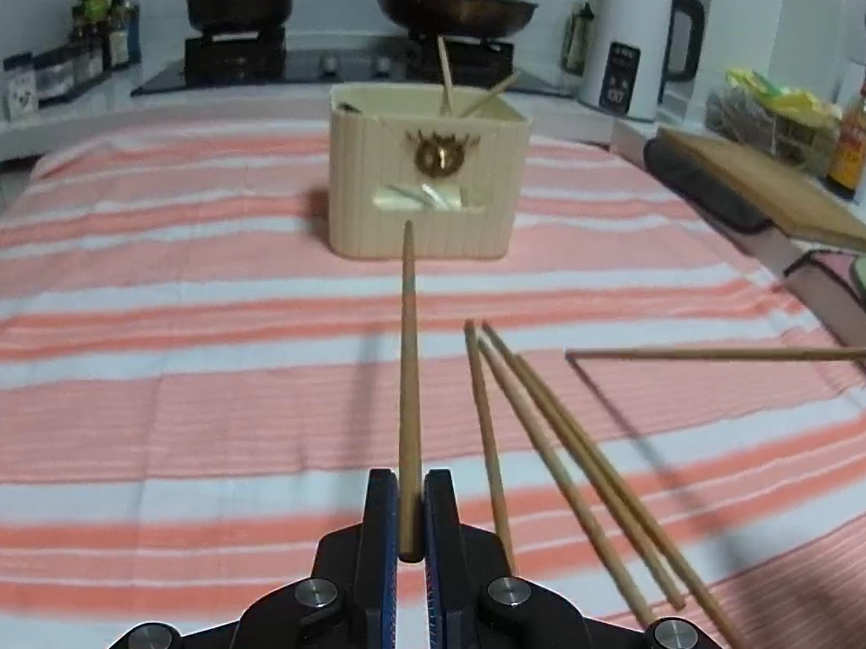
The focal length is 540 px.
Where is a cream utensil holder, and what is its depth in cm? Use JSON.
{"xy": [426, 167], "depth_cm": 40.1}
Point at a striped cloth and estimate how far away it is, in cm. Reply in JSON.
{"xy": [131, 411], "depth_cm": 29.0}
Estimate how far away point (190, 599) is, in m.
0.207
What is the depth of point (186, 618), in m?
0.199
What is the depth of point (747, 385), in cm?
35.1
